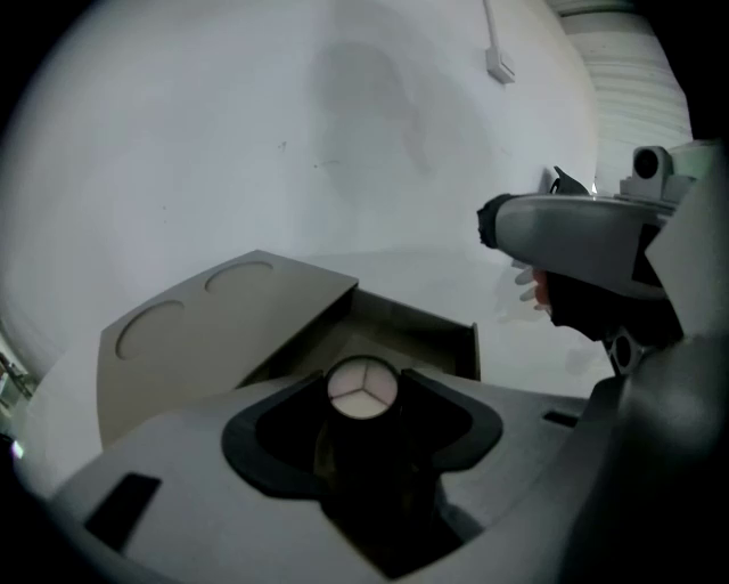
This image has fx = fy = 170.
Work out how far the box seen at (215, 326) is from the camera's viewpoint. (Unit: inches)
4.5
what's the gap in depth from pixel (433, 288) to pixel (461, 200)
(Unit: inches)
3.0
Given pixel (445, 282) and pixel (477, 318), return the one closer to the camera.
pixel (477, 318)
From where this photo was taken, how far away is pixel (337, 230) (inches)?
12.6
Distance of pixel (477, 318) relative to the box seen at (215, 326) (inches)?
11.9
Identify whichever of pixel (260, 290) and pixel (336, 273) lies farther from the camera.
pixel (336, 273)
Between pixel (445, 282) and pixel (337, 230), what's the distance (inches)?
8.8
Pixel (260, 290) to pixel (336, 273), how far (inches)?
3.4
